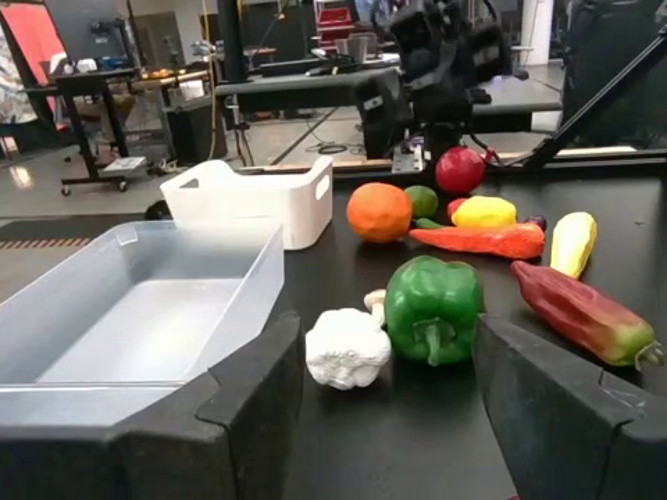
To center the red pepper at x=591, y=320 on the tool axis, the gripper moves 6.4 inches to the right and 3.9 inches down.
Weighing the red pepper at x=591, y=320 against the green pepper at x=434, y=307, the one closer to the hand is the green pepper.
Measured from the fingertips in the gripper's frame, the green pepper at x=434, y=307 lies 1.8 inches to the right, 3.2 inches down and 7.0 inches forward.
